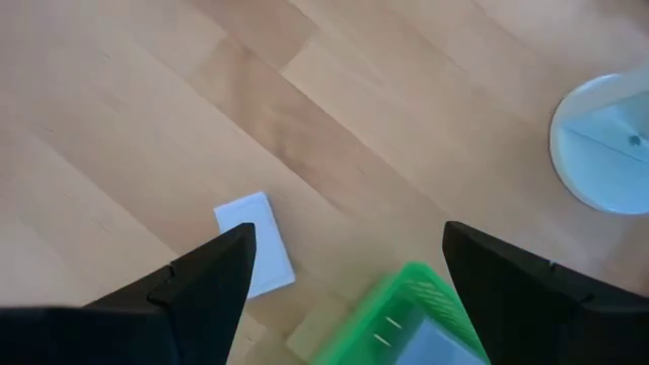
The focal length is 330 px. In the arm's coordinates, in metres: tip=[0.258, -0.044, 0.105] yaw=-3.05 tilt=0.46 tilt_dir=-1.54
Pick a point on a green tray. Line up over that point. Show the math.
Green tray: pixel (407, 303)
Where the gripper would land: (332, 224)
Error right in the picture ≈ 0.050 m
Error up in the picture ≈ -0.053 m
Picture right, in the arm's axes = (cos(yaw), sin(yaw)) = (cos(-3.05), sin(-3.05)) = (-0.996, -0.091)
Picture up, in the arm's axes = (-sin(yaw), cos(yaw)) = (0.091, -0.996)
Move = error right × picture right + error up × picture up = 0.050 × (-0.996, -0.091) + (-0.053) × (0.091, -0.996) = (-0.055, 0.048) m
Target = tip + move = (0.258, -0.044) + (-0.055, 0.048) = (0.203, 0.004) m
Length of the move = √((-0.055)² + 0.048²) = 0.073 m
Lined up before the move (within 0.02 m)? 0.073 ≥ 0.02, so no
